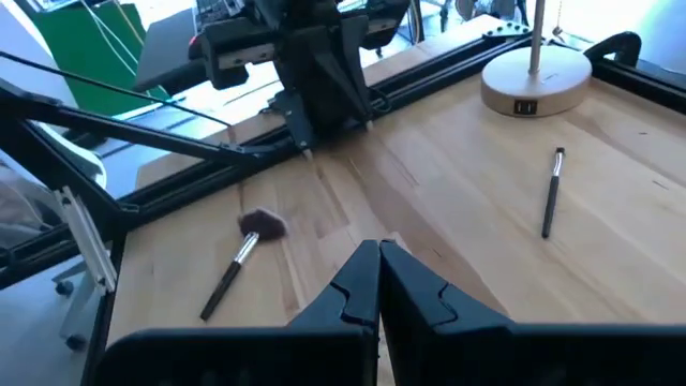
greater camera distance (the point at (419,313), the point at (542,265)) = The point at (542,265).
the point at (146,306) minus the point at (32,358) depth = -99.7 cm.
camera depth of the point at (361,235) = 40.8 cm.
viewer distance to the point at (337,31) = 27.6 cm.
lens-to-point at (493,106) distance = 49.8 cm.
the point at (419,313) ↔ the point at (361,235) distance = 34.4 cm.
